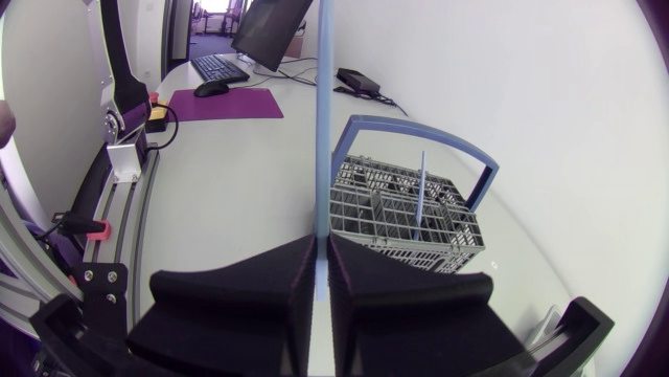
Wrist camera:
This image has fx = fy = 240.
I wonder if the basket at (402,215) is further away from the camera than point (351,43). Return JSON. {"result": false}
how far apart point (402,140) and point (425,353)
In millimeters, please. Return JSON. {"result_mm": 756}
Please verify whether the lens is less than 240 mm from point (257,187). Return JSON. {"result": false}
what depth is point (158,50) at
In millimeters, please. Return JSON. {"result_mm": 1819}
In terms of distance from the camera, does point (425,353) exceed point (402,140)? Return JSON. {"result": false}
